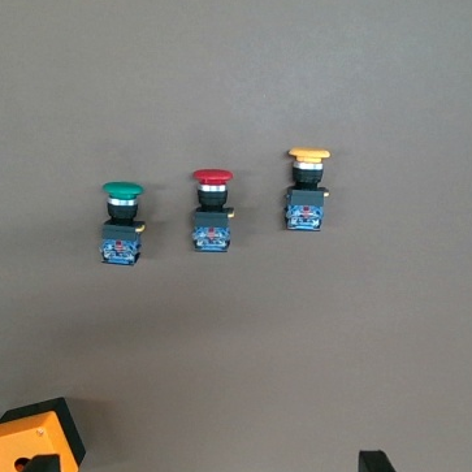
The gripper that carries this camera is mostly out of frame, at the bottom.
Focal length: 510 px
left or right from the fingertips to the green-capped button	left
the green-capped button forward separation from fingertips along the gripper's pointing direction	33 centimetres
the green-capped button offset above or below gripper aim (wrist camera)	up: 11 centimetres
